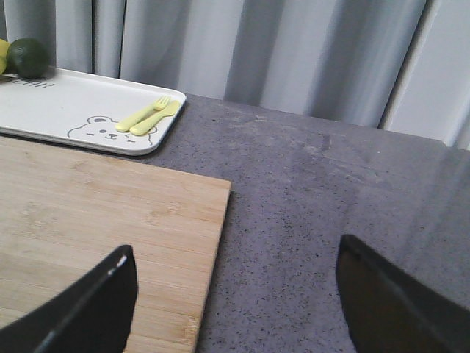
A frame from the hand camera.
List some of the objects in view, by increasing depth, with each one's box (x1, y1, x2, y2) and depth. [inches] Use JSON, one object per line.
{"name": "wooden cutting board", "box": [0, 138, 230, 353], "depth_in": 13.6}
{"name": "yellow spoon", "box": [129, 101, 181, 136], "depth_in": 22.0}
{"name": "white tray", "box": [0, 68, 186, 155], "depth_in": 23.1}

